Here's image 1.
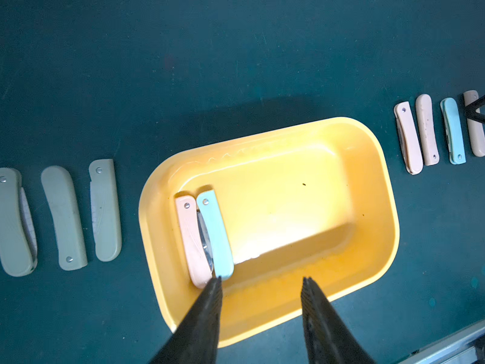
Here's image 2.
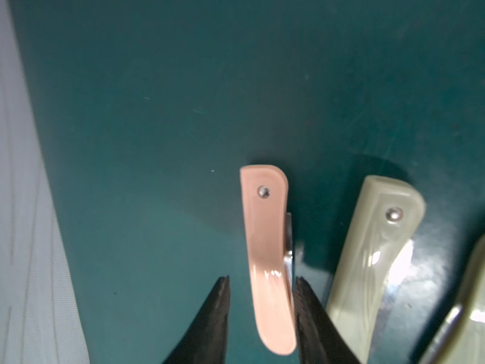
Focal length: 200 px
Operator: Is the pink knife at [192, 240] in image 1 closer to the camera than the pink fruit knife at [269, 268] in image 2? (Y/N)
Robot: N.
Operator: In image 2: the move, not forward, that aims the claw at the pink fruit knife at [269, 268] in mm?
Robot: 2 to the right and 7 up
